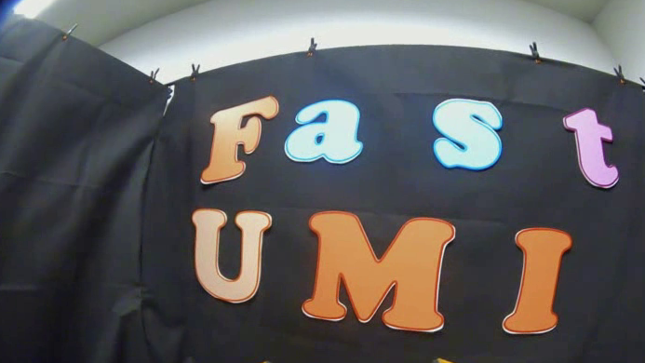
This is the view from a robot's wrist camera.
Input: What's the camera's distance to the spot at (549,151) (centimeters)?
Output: roughly 66.3 cm
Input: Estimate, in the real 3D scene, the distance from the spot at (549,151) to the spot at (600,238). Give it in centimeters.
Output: roughly 30.6 cm
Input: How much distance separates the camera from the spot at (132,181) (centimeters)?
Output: roughly 103.3 cm
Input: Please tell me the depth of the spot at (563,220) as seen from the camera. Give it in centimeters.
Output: roughly 59.3 cm
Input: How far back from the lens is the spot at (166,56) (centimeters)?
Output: roughly 144.8 cm
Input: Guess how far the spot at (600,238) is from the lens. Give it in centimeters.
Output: roughly 53.9 cm
